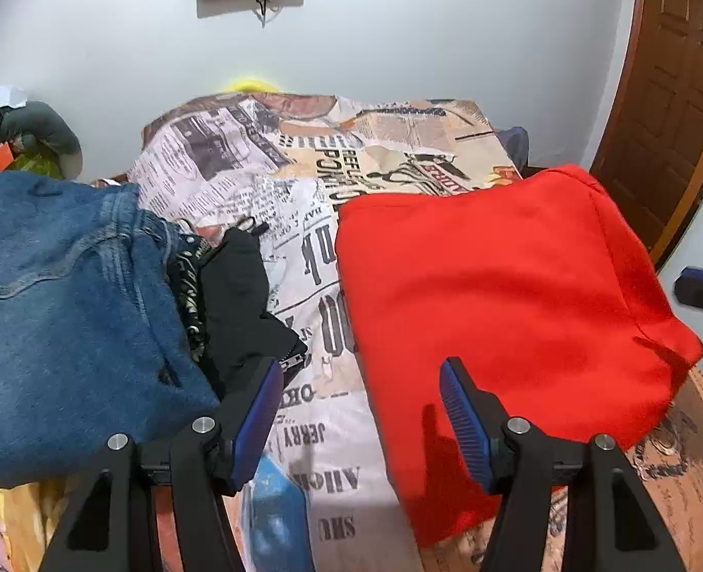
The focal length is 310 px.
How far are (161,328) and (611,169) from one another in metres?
2.25

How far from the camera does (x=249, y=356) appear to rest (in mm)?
214

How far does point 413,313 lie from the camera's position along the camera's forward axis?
0.18 meters

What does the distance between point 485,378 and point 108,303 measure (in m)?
0.21

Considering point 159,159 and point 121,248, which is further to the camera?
point 159,159

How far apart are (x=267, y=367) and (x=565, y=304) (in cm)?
18.0

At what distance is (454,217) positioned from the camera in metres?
0.21

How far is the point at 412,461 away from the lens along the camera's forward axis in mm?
144

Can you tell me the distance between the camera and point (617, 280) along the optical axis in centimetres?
17.2

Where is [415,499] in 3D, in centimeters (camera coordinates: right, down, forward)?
(3.2, 11.2, 13.4)

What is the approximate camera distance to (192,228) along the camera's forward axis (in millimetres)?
344

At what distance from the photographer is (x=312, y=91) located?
43.85 inches

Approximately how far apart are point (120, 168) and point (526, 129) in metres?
2.11

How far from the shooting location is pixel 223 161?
42.2 centimetres

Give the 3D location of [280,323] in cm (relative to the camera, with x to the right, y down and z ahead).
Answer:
(-5.5, 2.9, 23.8)

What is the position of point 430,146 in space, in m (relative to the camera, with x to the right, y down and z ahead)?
(0.149, -0.266, 0.544)

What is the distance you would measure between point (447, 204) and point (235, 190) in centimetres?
29.1

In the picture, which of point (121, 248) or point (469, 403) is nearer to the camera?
point (469, 403)

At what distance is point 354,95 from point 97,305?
4.363 feet

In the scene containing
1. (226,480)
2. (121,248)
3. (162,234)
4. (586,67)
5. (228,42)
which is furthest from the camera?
(586,67)

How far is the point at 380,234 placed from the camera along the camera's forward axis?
223mm

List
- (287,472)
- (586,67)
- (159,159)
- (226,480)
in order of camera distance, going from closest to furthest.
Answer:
1. (226,480)
2. (287,472)
3. (159,159)
4. (586,67)

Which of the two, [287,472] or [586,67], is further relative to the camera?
[586,67]
